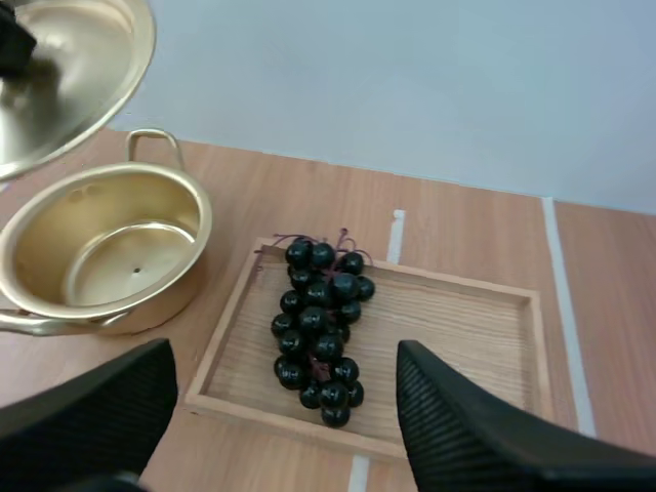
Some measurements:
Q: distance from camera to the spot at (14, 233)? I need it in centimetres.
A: It's about 31.6 cm away.
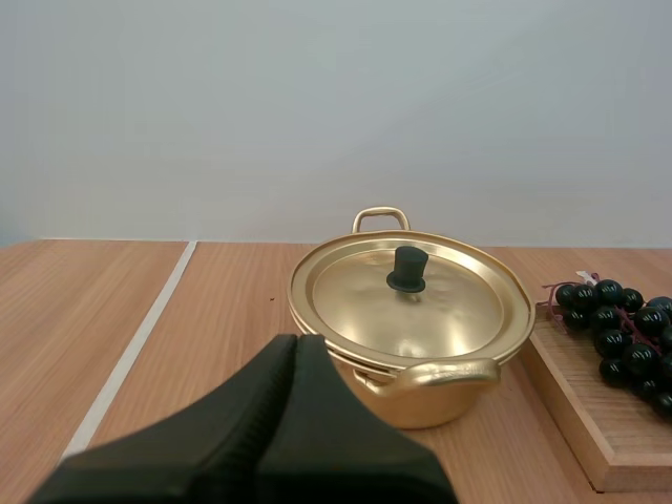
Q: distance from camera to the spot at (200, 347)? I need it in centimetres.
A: It's about 33.3 cm away.
